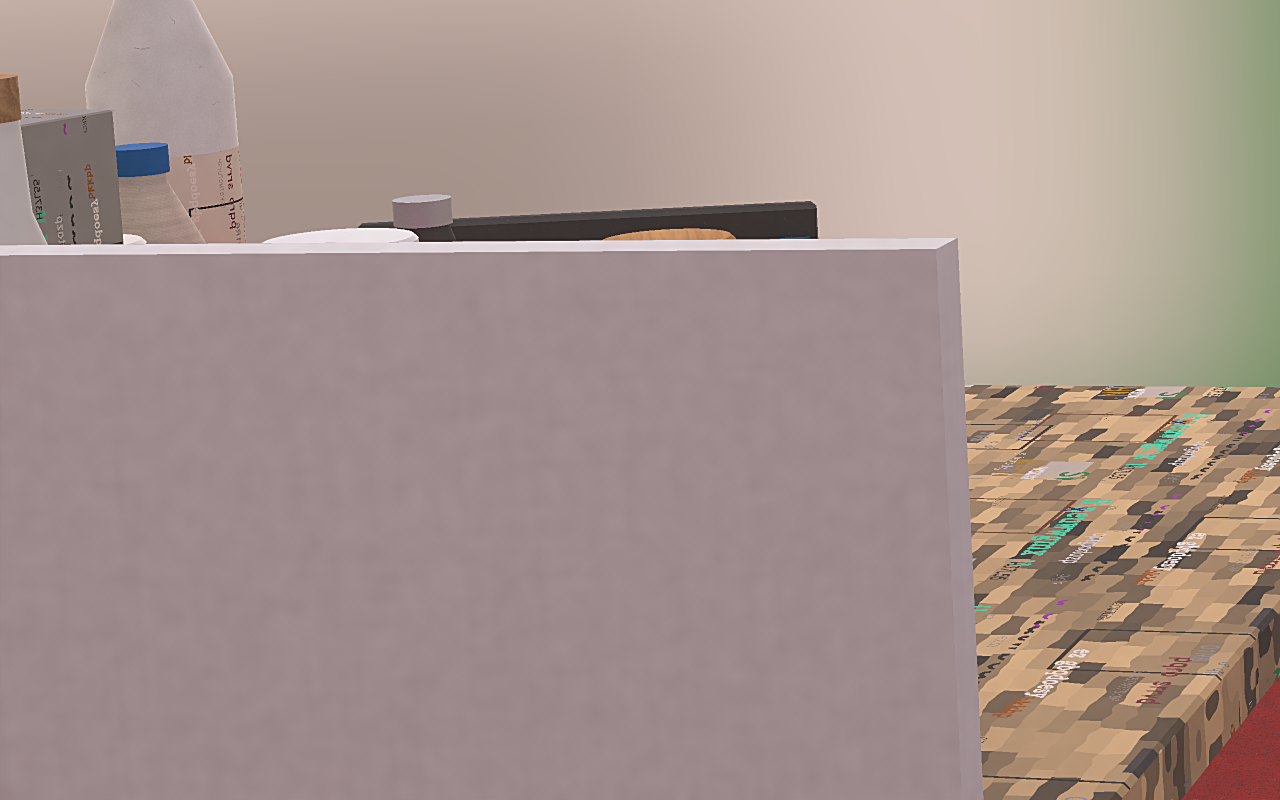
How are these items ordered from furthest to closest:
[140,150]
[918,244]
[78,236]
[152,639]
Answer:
[140,150]
[78,236]
[152,639]
[918,244]

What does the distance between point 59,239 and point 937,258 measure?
2.242 feet

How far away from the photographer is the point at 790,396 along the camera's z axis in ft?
3.258

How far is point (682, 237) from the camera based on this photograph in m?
1.546

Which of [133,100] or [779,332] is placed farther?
[133,100]

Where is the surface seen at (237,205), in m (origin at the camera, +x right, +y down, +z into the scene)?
(-0.208, -0.100, 1.911)

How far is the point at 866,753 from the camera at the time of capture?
1.005 m

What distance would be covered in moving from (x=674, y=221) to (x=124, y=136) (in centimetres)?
149.4

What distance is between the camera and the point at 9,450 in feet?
3.559

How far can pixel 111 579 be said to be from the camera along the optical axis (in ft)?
3.545

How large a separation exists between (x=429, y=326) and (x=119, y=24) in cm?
89.9

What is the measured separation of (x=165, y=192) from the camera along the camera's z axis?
5.881 ft

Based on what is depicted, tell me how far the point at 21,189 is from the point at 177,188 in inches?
17.41

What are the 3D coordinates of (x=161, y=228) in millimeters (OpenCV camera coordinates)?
(-230, -83, 1783)

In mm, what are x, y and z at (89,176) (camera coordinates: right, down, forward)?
(-235, -96, 1585)

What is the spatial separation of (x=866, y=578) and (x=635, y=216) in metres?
2.363

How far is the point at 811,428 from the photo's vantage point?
0.993 meters

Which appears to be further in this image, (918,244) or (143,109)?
(143,109)

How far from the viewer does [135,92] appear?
6.148 ft

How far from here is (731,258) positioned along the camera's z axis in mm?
992

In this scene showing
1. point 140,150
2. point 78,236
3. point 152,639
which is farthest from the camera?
point 140,150

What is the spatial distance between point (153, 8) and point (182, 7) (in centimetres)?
1.6
